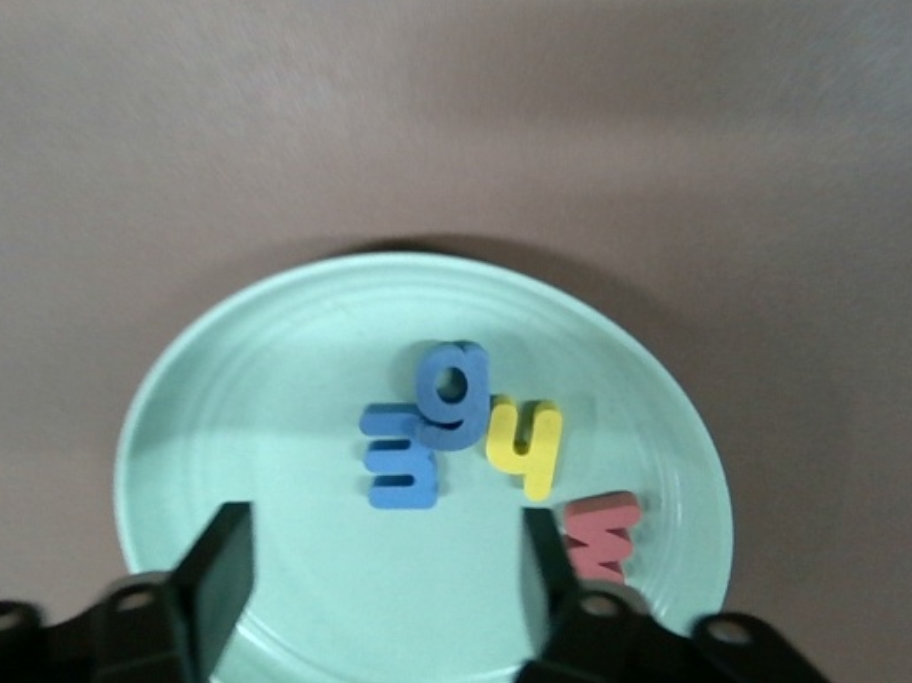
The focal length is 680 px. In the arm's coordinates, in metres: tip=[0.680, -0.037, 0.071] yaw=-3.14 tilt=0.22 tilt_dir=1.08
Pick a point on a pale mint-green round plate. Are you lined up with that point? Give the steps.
Pale mint-green round plate: at (382, 608)
Spot straight below the gripper: (416, 441)
Offset right in the image ≈ -0.016 m
Offset up in the image ≈ -0.076 m
Image right, in the arm's axes = (cos(yaw), sin(yaw)) = (cos(-3.14), sin(-3.14)) = (-1.000, -0.002)
Image up, in the arm's axes = (-sin(yaw), cos(yaw)) = (0.002, -1.000)
Move = offset right × image right + offset up × image up = -0.016 × (-1.000, -0.002) + (-0.076) × (0.002, -1.000) = (0.016, 0.076) m
Target = tip + move = (0.680, -0.037) + (0.016, 0.076) = (0.696, 0.039) m
Length of the move = √(0.016² + 0.076²) = 0.078 m
Lined up (within 0.02 m)? 0.078 ≥ 0.02, so no
